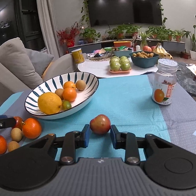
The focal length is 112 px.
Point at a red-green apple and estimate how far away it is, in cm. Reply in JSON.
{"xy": [100, 124], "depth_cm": 14.3}
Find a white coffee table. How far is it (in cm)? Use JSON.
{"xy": [99, 69], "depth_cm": 71.3}
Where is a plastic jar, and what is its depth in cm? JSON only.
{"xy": [165, 82], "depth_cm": 17.4}
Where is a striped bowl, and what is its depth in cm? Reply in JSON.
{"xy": [86, 77], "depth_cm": 28.7}
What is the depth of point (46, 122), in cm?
20.8
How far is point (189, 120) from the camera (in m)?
0.155
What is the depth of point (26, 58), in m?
0.454
